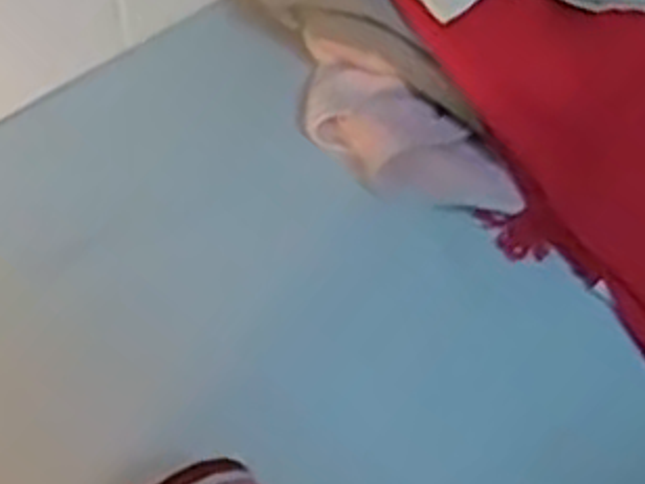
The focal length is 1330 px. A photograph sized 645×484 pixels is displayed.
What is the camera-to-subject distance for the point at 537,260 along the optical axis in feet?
2.391

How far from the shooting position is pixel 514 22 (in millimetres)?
733

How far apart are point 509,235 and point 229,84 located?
188 millimetres

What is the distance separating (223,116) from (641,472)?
0.308 meters

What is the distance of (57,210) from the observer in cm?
73.8

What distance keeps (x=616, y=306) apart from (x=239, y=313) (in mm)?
202

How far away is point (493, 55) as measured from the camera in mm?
735

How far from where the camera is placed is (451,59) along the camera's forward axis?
0.745 m

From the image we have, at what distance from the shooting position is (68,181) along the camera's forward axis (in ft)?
2.445

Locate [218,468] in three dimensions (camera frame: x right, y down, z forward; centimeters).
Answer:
(-4.5, 9.9, 58.3)

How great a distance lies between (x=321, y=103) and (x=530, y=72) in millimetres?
130

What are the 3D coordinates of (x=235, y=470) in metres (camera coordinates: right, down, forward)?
(-0.038, 0.100, 0.586)

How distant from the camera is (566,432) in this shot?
2.218 feet

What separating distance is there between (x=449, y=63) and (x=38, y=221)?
0.241 m

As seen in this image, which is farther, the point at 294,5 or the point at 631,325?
the point at 294,5

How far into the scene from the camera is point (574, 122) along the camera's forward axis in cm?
72.4

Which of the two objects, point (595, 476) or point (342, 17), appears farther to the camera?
point (342, 17)

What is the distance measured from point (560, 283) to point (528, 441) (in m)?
0.089

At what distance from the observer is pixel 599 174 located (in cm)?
71.8

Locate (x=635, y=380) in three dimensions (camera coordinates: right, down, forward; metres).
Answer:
(0.160, 0.071, 0.673)

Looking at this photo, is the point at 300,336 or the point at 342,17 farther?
the point at 342,17
